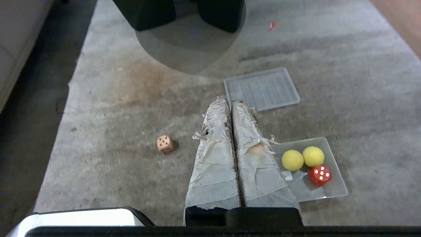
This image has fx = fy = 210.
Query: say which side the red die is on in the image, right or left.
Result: right
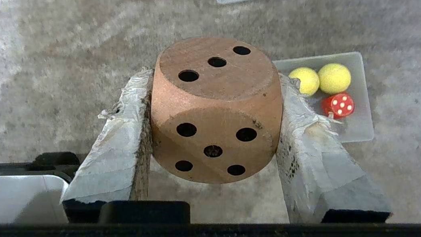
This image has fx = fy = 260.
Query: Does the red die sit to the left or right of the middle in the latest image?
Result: right
